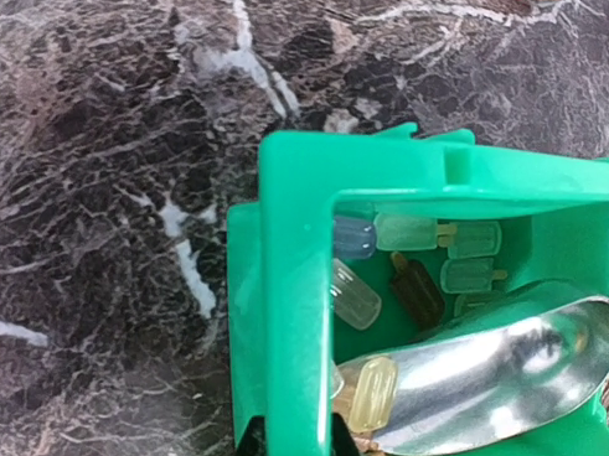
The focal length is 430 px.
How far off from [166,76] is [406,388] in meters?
0.127

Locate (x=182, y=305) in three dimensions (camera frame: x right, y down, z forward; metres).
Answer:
(-0.039, 0.025, 0.131)

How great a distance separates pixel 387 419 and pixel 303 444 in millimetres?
68

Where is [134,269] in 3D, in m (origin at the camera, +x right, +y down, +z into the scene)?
(-0.053, 0.013, 0.125)

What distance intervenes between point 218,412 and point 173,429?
1.7 cm

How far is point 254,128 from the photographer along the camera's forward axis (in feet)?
0.453

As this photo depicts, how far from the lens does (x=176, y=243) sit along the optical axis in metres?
0.130

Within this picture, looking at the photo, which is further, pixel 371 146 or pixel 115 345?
pixel 115 345

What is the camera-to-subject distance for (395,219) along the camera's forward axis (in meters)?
0.147

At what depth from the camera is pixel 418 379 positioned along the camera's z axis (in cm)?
12.9

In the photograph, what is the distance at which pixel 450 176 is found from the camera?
7.1 centimetres

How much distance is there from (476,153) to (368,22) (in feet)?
0.345

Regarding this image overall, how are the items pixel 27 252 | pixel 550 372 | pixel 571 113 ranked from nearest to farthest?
pixel 27 252 < pixel 550 372 < pixel 571 113

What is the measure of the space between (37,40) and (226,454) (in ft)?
0.511

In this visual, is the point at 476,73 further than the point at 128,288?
Yes

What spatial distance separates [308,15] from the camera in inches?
5.66

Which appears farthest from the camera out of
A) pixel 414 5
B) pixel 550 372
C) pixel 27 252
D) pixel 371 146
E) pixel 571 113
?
pixel 571 113

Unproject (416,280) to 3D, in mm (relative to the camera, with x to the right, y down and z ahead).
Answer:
(40, 19, 150)

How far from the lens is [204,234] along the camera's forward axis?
13.3cm

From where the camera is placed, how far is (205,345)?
134 mm

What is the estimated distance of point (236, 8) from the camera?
0.133 meters

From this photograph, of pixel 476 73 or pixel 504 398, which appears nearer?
pixel 504 398

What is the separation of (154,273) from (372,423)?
82 millimetres
